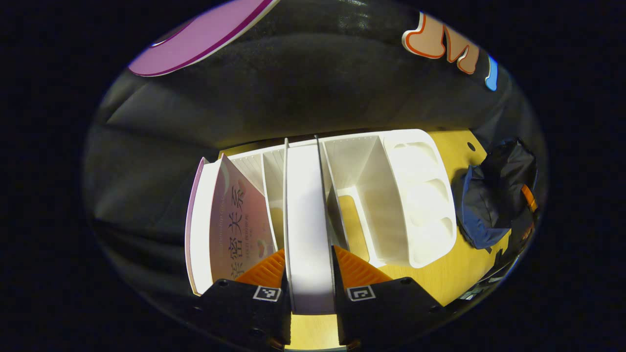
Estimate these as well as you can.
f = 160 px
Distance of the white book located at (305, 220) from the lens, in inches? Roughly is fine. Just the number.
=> 5
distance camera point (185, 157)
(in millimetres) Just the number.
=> 295
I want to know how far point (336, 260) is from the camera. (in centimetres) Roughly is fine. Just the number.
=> 11
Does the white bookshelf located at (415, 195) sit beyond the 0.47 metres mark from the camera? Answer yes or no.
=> No.
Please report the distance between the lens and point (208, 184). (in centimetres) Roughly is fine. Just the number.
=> 12
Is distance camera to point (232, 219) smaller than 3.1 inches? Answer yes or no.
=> No.
